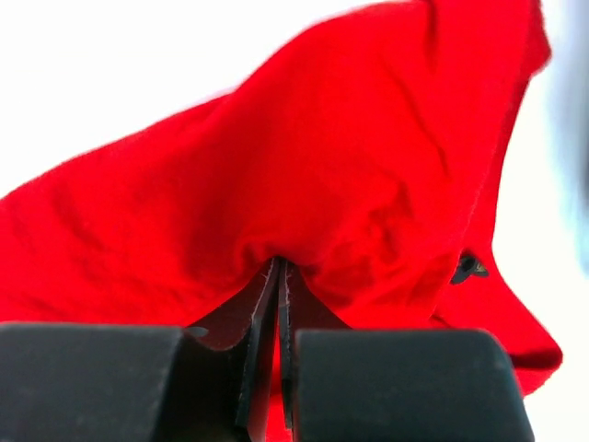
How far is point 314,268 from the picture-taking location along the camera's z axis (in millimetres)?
145

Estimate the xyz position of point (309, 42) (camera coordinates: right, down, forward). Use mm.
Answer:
(5, -56, 109)

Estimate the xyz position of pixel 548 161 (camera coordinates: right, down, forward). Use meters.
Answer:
(0.096, -0.025, 0.135)

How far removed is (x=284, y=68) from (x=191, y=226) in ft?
0.22

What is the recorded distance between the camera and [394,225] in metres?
0.14

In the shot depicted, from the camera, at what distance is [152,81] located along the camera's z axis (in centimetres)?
11.2

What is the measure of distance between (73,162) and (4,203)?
0.03 meters

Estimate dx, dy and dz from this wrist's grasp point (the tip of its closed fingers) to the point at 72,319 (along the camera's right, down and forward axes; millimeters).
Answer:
(-87, 22, 0)

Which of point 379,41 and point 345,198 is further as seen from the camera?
point 345,198

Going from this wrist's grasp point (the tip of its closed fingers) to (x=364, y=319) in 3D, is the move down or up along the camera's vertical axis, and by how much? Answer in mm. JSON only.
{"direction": "down", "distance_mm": 25}

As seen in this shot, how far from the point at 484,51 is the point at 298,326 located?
0.10 meters

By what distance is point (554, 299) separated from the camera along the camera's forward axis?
0.17 m

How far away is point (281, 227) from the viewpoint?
0.438 ft

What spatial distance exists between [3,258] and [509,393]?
0.541ft

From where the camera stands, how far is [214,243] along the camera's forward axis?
0.14 m

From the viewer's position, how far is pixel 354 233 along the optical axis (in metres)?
0.14

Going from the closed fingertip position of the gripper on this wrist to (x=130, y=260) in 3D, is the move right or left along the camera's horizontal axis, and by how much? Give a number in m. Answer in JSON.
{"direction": "left", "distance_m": 0.057}

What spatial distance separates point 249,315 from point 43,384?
0.194 ft

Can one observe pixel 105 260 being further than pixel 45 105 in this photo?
Yes

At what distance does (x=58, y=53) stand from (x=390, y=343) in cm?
12.5

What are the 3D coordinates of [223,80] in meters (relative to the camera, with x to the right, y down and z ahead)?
(-0.023, -0.046, 0.114)

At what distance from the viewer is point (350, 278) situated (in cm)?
14.7

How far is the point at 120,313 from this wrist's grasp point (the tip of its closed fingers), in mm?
70

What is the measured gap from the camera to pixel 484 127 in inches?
4.81

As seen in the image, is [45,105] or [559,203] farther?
[559,203]
